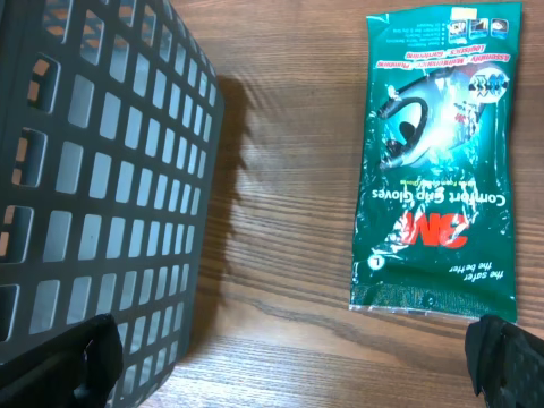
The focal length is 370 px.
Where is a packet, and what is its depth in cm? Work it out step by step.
Location: (435, 222)
Edges: (362, 160), (506, 162)
Span in the image = √((506 - 362)² + (162 - 160)²) = 144 px
True span ≈ 12.5 cm
Depth = focal length × true span / span in the image = 370 × 12.5 / 144 = 32.1 cm
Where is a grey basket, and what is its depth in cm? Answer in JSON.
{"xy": [83, 118], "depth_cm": 19.7}
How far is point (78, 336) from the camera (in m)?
0.08
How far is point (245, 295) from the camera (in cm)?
38.5
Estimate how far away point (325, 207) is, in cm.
37.5
